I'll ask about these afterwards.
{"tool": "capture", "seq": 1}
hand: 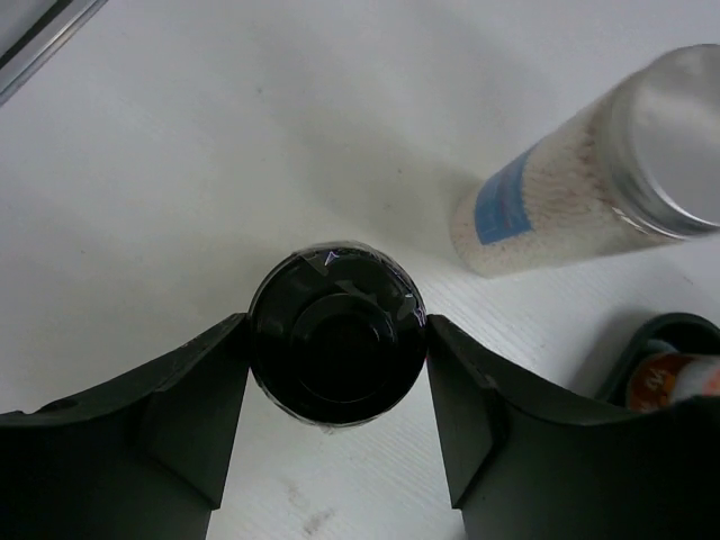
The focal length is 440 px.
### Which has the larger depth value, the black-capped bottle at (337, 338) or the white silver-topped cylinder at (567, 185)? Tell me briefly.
Farther: the white silver-topped cylinder

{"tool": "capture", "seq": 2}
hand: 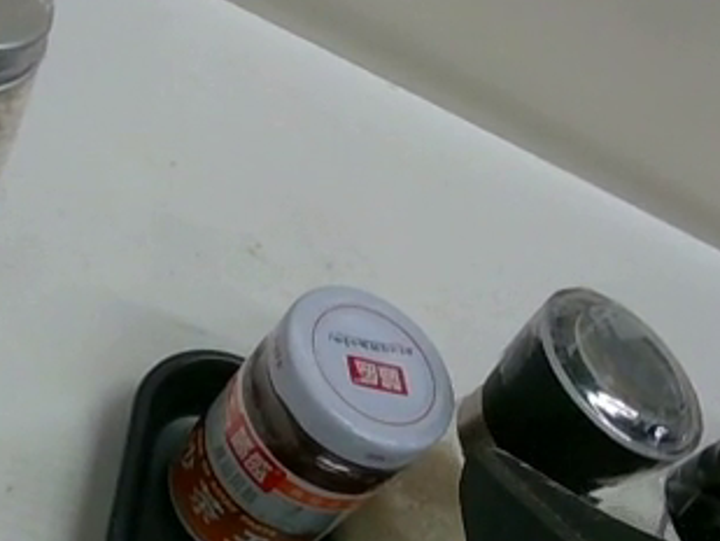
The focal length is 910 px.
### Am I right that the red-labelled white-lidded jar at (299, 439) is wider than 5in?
No.

